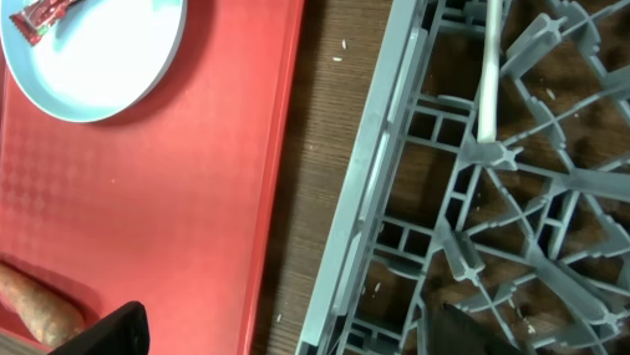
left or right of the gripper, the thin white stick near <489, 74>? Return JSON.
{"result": "right"}

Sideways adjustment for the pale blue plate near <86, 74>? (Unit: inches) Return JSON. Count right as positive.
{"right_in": -6.8}

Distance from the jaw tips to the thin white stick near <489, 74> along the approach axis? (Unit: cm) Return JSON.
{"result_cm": 14.6}

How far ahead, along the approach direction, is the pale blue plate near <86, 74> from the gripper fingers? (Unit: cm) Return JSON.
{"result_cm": 26.9}

